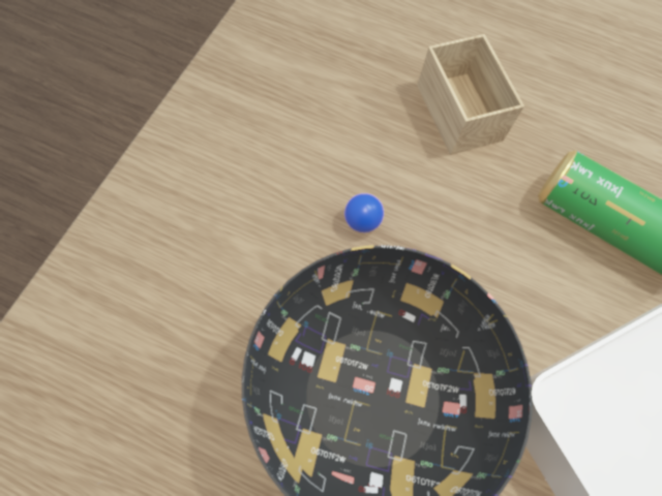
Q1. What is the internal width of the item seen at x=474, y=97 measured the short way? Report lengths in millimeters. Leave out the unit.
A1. 52

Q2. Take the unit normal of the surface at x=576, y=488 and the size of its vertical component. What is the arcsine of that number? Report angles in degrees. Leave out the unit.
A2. 0

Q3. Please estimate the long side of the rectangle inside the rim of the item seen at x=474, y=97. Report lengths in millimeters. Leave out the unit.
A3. 80

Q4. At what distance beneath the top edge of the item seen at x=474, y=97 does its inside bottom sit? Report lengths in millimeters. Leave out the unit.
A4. 51

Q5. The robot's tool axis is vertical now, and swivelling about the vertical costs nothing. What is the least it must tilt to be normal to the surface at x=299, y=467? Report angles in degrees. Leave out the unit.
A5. 54

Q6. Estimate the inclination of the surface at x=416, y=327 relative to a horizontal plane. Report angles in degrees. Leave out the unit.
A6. 41

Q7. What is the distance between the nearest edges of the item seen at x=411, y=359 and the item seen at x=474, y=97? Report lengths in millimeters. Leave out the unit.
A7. 144

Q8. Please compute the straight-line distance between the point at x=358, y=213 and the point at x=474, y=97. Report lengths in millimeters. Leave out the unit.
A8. 191

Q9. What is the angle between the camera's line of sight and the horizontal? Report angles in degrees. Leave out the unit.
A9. 67

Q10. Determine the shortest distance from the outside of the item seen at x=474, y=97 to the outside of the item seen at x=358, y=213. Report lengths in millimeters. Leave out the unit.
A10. 95

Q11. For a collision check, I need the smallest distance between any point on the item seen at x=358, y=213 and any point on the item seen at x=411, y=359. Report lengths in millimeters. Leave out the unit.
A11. 53

